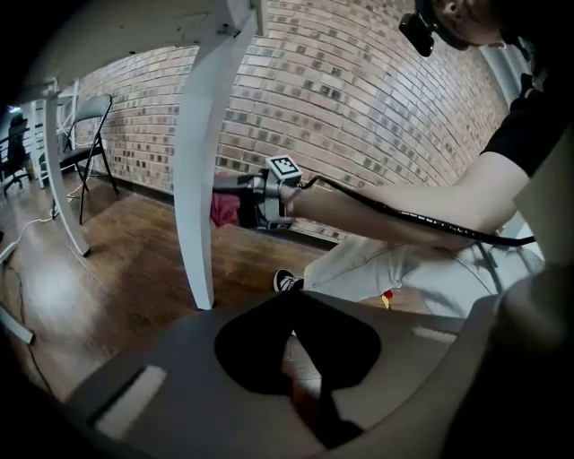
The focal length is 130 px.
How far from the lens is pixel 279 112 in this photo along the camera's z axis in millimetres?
543

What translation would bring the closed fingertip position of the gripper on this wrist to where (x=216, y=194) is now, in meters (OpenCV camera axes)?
(-0.147, -0.111, 0.126)

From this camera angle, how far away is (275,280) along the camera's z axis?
23.43 inches

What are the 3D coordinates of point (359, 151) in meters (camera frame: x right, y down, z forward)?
(0.363, -0.381, 0.622)

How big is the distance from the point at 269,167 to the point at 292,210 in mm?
101

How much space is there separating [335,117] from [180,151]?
0.69 metres

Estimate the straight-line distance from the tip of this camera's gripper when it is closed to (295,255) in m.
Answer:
0.72

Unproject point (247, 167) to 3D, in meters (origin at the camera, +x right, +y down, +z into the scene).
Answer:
(-0.231, -0.309, 0.684)

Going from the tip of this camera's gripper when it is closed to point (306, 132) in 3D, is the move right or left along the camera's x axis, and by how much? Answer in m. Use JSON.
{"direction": "right", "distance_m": 0.071}

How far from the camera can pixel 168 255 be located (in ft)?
1.66

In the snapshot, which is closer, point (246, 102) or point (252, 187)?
point (252, 187)

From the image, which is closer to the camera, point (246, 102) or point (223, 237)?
point (246, 102)

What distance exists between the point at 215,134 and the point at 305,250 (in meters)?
0.81

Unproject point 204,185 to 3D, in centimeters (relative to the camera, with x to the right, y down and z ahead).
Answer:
(-13.9, -6.4, 19.7)

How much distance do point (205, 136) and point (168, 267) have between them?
0.61 meters

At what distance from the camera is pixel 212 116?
5.50 inches

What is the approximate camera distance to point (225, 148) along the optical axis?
2.063 feet

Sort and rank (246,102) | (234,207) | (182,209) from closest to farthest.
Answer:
1. (182,209)
2. (234,207)
3. (246,102)

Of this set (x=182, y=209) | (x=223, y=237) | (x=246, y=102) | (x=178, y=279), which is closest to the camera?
(x=182, y=209)

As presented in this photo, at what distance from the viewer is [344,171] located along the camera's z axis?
2.235 feet

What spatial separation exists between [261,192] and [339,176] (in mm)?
586

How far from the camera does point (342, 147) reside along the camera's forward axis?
618 millimetres

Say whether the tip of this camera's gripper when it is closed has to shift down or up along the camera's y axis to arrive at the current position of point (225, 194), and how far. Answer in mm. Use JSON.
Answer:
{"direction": "up", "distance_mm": 110}

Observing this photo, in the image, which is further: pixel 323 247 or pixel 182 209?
pixel 323 247

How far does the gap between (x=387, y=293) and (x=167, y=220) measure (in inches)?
58.29

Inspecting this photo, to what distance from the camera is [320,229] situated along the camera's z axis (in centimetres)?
87.4

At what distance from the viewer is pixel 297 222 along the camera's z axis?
85.1 centimetres
